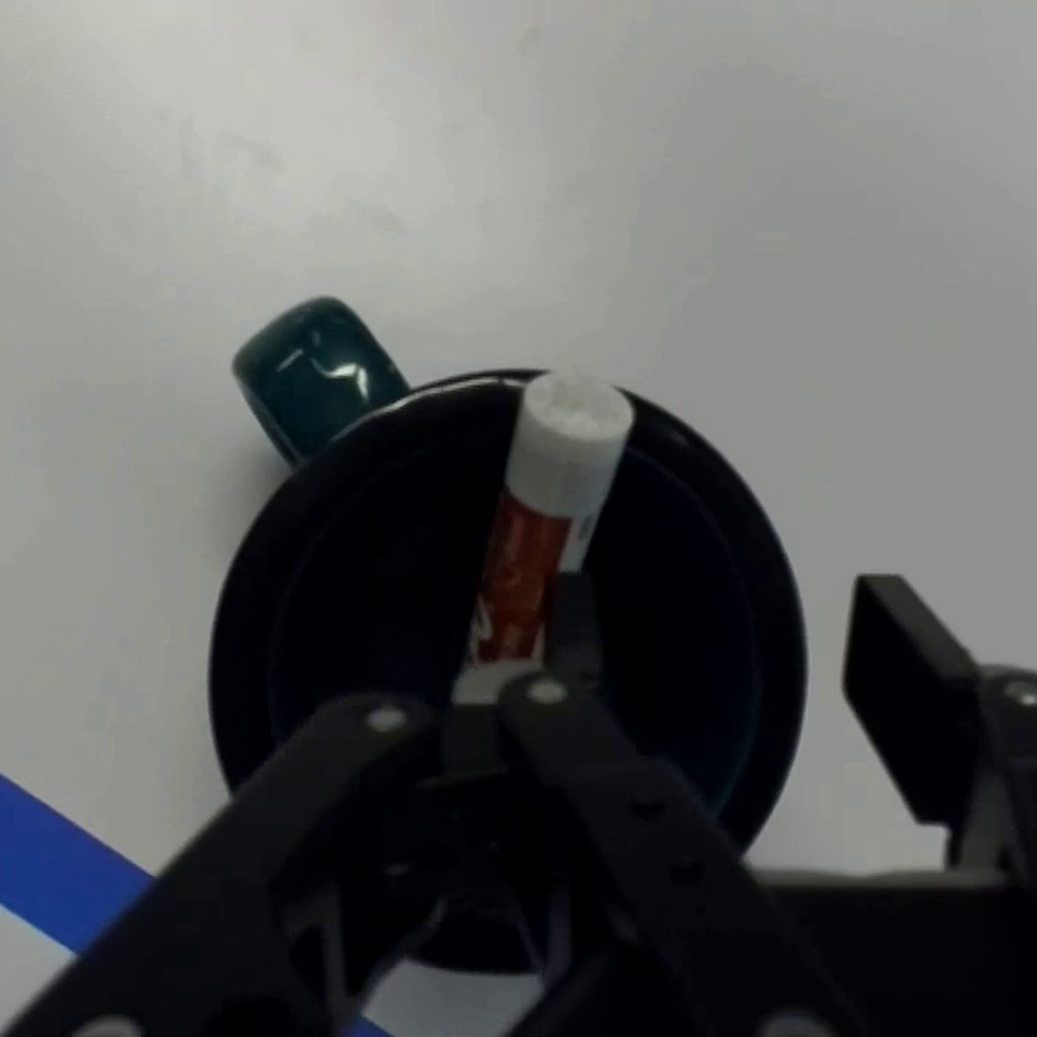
Before I do anything, I need to know how wide the marker at column 575, row 415 is. Give it in centimetres. Tell me briefly. -> Best guess: 1.7 cm.
How far does the marker at column 575, row 415 extend at its longest? Give it in centimetres. Tell me briefly. -> Approximately 5.2 cm.
